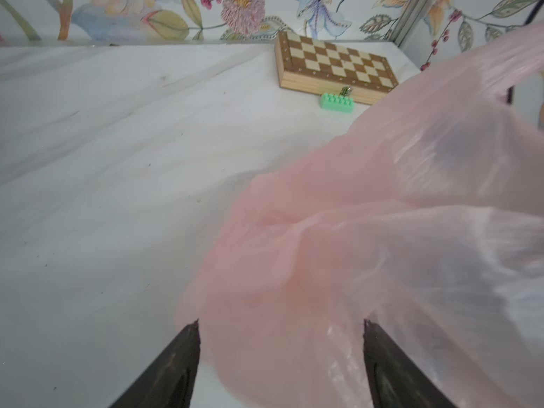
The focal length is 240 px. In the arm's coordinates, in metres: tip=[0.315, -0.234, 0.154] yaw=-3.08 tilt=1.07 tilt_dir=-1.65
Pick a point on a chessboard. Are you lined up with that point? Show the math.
Chessboard: at (317, 66)
Going straight down, the gripper lands at: (242, 356)
Error right in the picture: about 0.086 m
Error up in the picture: about 0.407 m
Picture right, in the arm's axes = (cos(yaw), sin(yaw)) = (cos(-3.08), sin(-3.08)) = (-0.998, -0.062)
Picture up, in the arm's axes = (-sin(yaw), cos(yaw)) = (0.062, -0.998)
Move = error right * picture right + error up * picture up = 0.086 * (-0.998, -0.062) + 0.407 * (0.062, -0.998) = (-0.061, -0.412) m
Target = tip + move = (0.315, -0.234) + (-0.061, -0.412) = (0.254, -0.646) m
Distance to move = sqrt((-0.061)^2 + (-0.412)^2) = 0.416 m
Lined up (within 0.02 m)? 0.416 >= 0.02, so no
